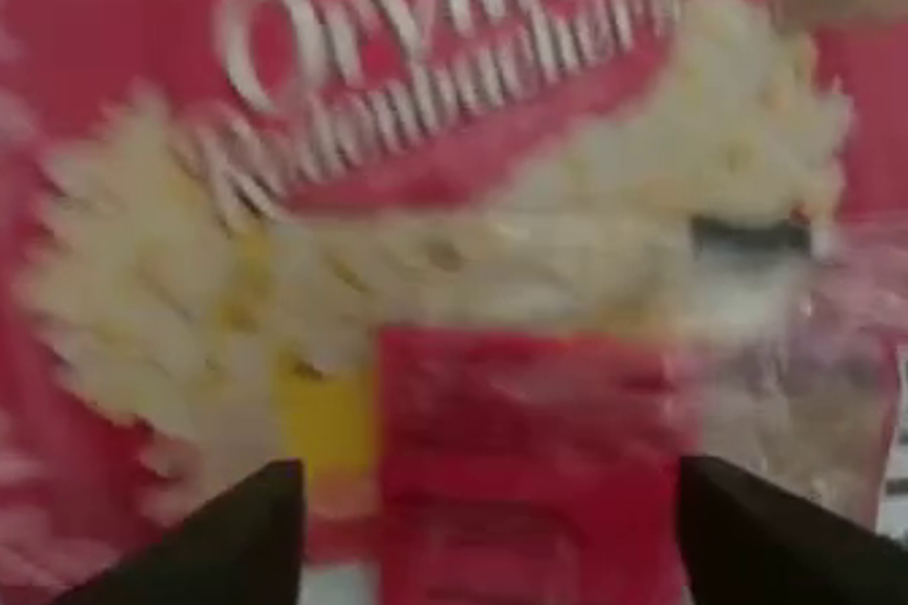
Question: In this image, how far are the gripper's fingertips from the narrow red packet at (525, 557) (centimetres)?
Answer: 1.1

